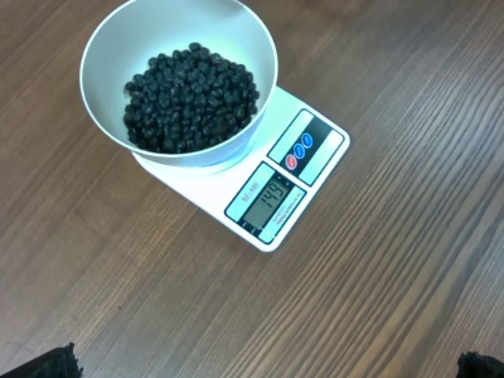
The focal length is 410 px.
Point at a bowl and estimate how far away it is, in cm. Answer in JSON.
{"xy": [153, 27], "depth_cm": 38.8}
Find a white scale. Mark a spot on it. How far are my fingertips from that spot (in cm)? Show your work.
Where the fingertips would meet: at (275, 372), depth ≈ 9.5 cm
White scale: at (253, 190), depth ≈ 40.4 cm
Forward = object depth - fingertip depth = 40.4 - 9.5 = 30.9 cm
Right of the fingertips ≈ -2.5 cm
Down from the fingertips ≈ -7.0 cm
Straight-line distance = sqrt(forward^2 + right^2 + down^2) = sqrt(30.9^2 + (-2.5)^2 + (-7.0)^2) = 31.8 cm
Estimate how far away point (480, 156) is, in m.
0.44
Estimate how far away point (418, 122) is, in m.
0.45
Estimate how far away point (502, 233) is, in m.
0.42
